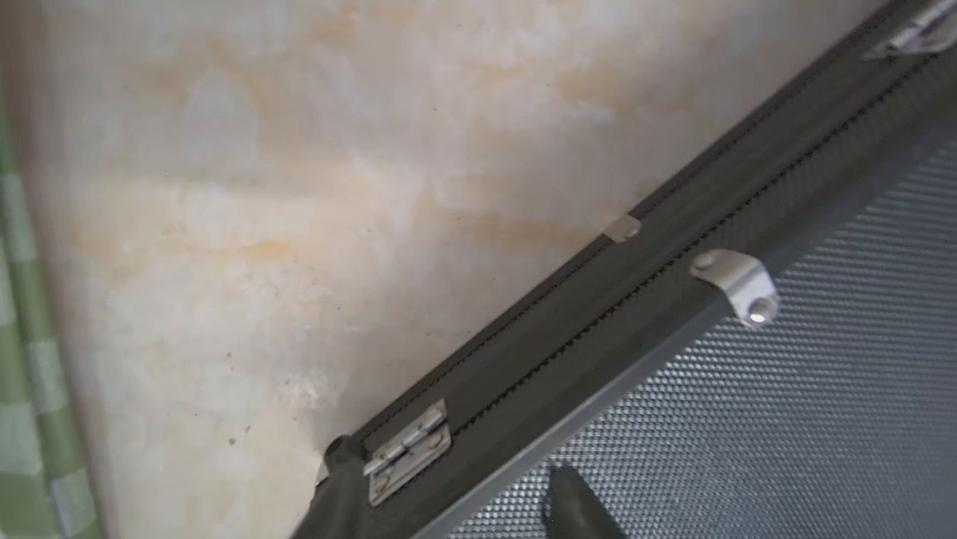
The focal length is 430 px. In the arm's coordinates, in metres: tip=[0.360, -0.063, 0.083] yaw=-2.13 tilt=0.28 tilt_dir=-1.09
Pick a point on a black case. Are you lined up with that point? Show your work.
Black case: pixel (571, 357)
Spot straight below the gripper: (409, 322)
Gap right in the image ≈ 0.042 m
Gap up in the image ≈ 0.009 m, ignoring height (the point only appears below the landing spot because of the viewpoint)
Image right, in the arm's axes = (cos(yaw), sin(yaw)) = (cos(-2.13), sin(-2.13)) = (-0.531, -0.848)
Image up, in the arm's axes = (-sin(yaw), cos(yaw)) = (0.848, -0.531)
Move = gap right × image right + gap up × image up = 0.042 × (-0.531, -0.848) + 0.009 × (0.848, -0.531) = (-0.015, -0.040) m
Target = tip + move = (0.360, -0.063) + (-0.015, -0.040) = (0.345, -0.103) m
Length of the move = √((-0.015)² + (-0.040)²) = 0.043 m
Lined up (within 0.02 m)? 0.043 ≥ 0.02, so no
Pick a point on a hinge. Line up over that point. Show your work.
Hinge: pixel (418, 445)
Spot straight below the gripper: (409, 322)
Gap right in the image ≈ -0.001 m
Gap up in the image ≈ -0.022 m
Image right, in the arm's axes = (cos(yaw), sin(yaw)) = (cos(-2.13), sin(-2.13)) = (-0.531, -0.848)
Image up, in the arm's axes = (-sin(yaw), cos(yaw)) = (0.848, -0.531)
Move = gap right × image right + gap up × image up = -0.001 × (-0.531, -0.848) + (-0.022) × (0.848, -0.531) = (-0.018, 0.013) m
Target = tip + move = (0.360, -0.063) + (-0.018, 0.013) = (0.342, -0.050) m
Length of the move = √((-0.018)² + 0.013²) = 0.022 m
Lined up to begin with (within 0.02 m)? 0.022 ≥ 0.02, so no
